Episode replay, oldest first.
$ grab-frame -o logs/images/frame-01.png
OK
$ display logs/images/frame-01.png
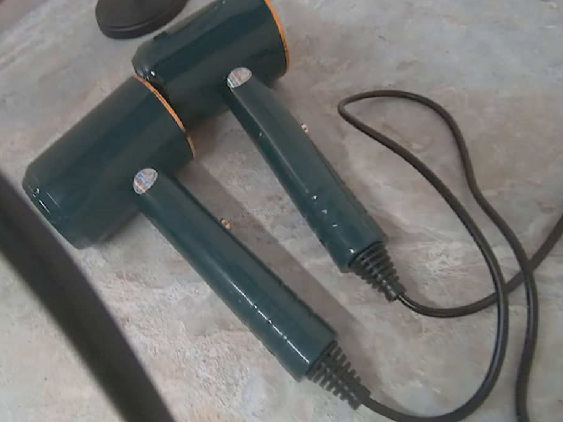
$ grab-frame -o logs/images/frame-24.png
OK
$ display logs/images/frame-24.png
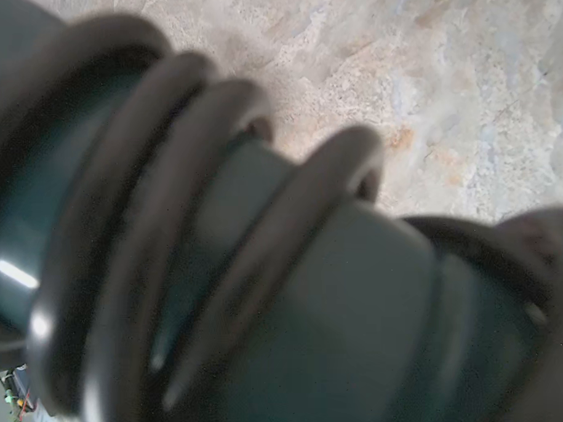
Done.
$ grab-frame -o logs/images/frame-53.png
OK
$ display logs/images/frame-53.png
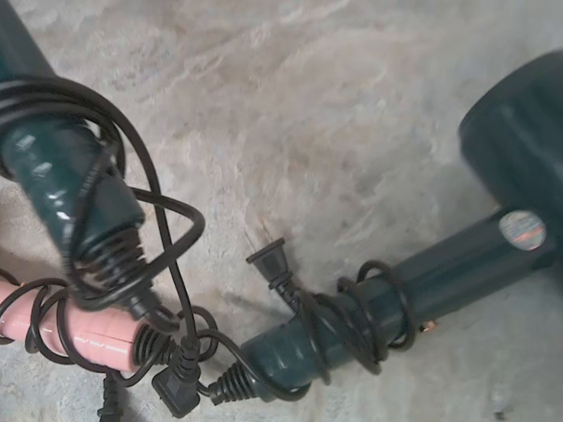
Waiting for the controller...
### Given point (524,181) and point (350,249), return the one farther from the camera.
Point (350,249)

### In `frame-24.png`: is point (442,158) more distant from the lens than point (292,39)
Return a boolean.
False

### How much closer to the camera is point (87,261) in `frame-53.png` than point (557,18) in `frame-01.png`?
236 mm

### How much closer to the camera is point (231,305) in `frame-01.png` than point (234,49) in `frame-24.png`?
62 mm

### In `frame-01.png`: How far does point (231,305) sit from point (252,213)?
79 mm

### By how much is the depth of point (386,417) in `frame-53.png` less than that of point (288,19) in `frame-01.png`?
172 mm

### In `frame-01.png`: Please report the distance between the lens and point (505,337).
226 mm

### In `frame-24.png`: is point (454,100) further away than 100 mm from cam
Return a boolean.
True

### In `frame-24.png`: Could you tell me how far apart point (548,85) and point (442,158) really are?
51 mm

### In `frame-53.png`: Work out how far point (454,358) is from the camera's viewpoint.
258 mm

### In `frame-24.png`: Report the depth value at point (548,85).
210 mm

